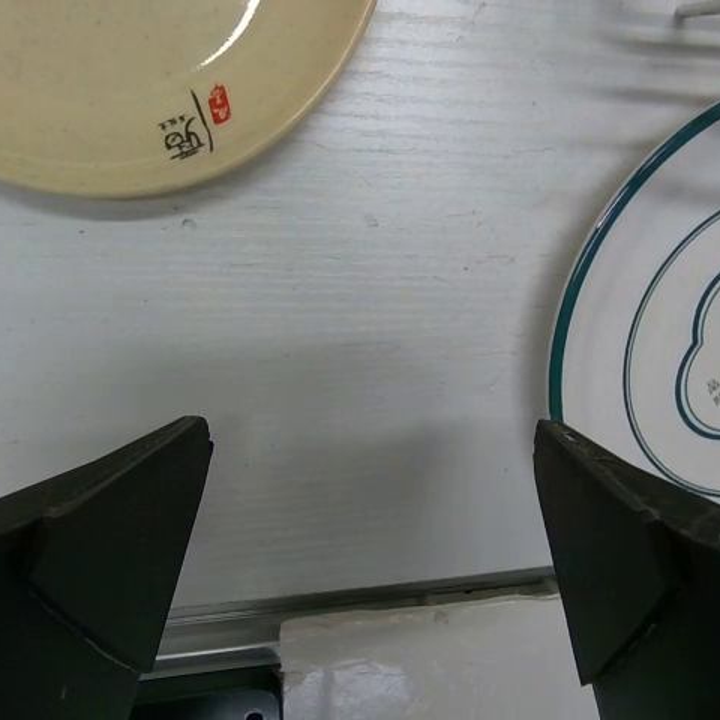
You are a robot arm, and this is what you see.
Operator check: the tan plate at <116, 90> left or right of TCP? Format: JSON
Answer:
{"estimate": "left"}
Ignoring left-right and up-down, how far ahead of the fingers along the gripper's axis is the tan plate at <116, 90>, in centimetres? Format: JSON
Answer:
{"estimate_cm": 7.1}
